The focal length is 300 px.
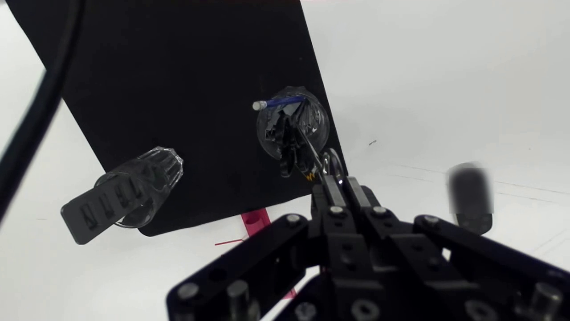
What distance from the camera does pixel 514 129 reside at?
1.410 feet

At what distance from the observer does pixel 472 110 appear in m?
0.424

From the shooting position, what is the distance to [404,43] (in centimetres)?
40.0

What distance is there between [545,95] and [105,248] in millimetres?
738

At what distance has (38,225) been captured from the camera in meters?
0.553

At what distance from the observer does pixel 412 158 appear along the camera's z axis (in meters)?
0.456

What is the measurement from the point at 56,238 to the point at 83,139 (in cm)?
21.5

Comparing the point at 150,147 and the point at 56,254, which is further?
the point at 56,254

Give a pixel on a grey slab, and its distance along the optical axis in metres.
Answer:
[100, 210], 0.360 metres

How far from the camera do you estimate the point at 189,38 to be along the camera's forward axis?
415 millimetres

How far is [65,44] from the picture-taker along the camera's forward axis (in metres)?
0.430

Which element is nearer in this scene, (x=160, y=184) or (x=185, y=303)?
(x=185, y=303)

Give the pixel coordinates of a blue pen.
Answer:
[280,101]

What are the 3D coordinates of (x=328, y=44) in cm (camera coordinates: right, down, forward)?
(6.5, -15.4, 40.7)

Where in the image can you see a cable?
(40, 112)

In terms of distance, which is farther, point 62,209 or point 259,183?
point 259,183

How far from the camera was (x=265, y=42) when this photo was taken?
1.347ft

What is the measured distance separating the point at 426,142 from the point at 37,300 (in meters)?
0.793

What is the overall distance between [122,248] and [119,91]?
289mm

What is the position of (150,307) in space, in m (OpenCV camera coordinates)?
(-0.257, 0.292, 0.605)
